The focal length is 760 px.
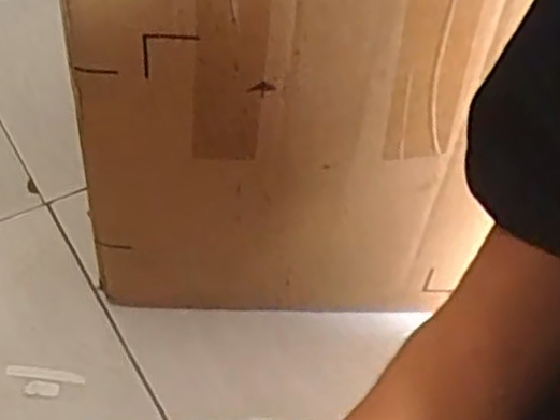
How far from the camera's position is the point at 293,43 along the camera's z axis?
18.15 inches

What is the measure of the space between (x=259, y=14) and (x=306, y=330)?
0.320 m

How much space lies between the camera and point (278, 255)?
61.8 cm

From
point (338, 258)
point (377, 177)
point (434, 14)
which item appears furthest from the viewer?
point (338, 258)

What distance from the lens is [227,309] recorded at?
0.673 metres

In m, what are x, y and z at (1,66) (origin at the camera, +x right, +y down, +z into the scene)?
(-0.342, -0.177, 0.885)

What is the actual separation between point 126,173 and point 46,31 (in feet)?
1.630

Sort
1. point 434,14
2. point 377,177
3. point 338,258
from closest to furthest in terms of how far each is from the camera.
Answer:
point 434,14, point 377,177, point 338,258

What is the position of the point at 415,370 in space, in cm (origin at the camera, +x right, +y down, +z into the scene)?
(5.1, 6.2, 31.1)

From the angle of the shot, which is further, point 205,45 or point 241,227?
point 241,227

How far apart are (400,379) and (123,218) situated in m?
0.329

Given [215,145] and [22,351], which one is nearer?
[215,145]

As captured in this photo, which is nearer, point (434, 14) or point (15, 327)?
point (434, 14)

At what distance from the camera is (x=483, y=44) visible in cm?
47.1

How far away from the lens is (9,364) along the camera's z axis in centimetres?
61.6

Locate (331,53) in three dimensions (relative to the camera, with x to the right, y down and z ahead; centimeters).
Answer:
(3.1, -9.6, 46.7)

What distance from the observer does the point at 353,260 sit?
629 millimetres

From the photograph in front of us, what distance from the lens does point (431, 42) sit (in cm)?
46.3

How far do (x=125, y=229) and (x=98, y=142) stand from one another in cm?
9.3

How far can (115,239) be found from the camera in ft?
1.970

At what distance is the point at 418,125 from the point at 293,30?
0.369ft

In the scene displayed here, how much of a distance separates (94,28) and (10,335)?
1.028 ft

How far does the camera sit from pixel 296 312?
0.679 metres
